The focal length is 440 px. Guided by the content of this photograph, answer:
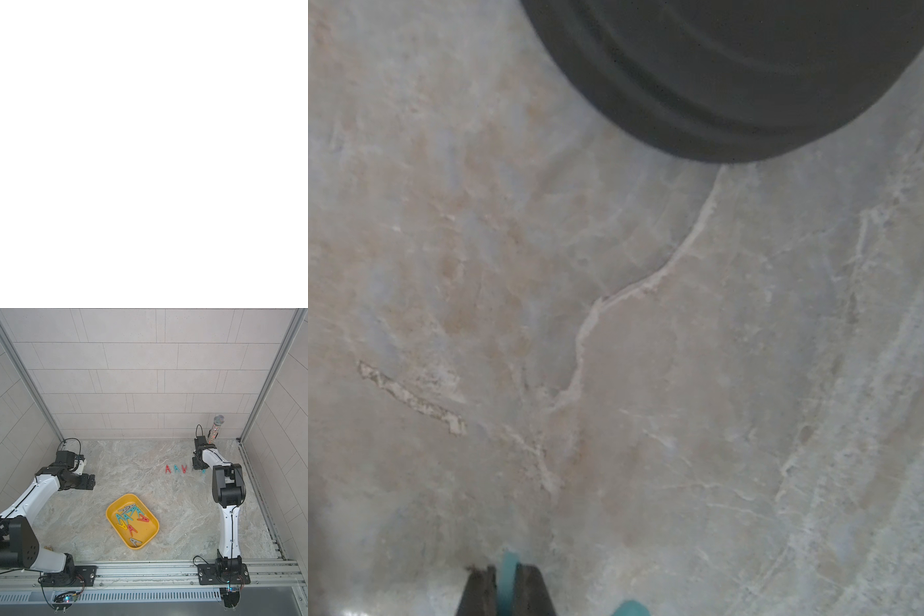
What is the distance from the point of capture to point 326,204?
84mm

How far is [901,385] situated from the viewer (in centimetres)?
15.3

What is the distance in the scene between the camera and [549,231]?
10.6 centimetres

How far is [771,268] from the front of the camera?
13.3cm

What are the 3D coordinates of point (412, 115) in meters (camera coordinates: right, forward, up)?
(-0.045, 0.091, 0.040)

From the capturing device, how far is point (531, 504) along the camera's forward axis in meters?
0.104

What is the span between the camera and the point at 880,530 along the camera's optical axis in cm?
15.1

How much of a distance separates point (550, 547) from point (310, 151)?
0.102 m

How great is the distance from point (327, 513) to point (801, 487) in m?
0.125

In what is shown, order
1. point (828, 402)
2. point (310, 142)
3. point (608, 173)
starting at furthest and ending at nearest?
1. point (828, 402)
2. point (608, 173)
3. point (310, 142)

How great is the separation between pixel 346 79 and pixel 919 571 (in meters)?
0.202

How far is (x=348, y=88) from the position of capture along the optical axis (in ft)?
0.281

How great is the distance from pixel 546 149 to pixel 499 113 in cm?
1.3

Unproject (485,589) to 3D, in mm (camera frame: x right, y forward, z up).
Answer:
(-26, 82, -52)

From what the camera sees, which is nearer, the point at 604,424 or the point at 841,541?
the point at 604,424

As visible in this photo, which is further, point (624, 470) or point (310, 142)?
point (624, 470)

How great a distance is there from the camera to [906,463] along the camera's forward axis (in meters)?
0.154

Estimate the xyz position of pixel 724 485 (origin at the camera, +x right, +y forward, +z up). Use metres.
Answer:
(0.027, 0.128, -0.045)

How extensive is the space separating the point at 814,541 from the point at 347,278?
0.142 m

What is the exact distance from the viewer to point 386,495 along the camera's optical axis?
8.9cm

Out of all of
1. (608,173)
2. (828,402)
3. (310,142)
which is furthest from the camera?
(828,402)

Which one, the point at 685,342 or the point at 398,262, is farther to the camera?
the point at 685,342

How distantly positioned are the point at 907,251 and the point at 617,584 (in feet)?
0.392
